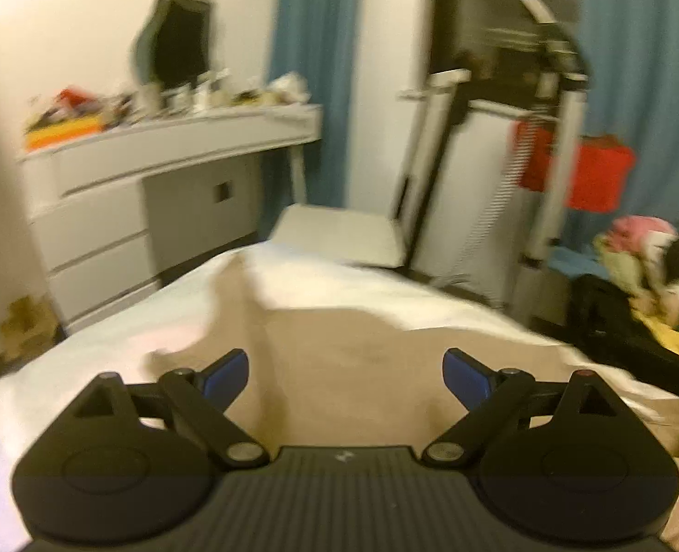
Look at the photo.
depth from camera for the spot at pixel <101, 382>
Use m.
About 0.071 metres.
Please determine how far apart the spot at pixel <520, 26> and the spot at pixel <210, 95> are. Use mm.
About 1314 millimetres.
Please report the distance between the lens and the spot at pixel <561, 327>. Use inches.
About 32.0 inches.
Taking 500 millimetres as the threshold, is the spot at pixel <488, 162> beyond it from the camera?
Yes.
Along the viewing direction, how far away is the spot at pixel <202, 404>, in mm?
About 73 millimetres.
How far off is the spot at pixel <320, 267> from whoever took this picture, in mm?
About 360 millimetres.
